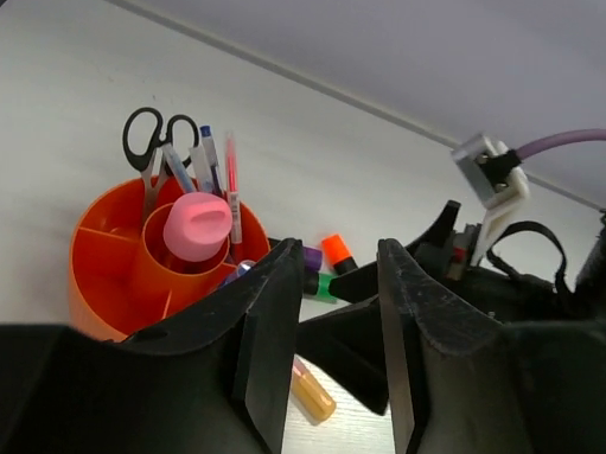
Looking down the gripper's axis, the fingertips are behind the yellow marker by 4.5 cm.
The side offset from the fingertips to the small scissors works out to 16.4 cm to the left.
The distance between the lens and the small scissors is 37.1 cm.
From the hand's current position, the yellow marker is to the left.
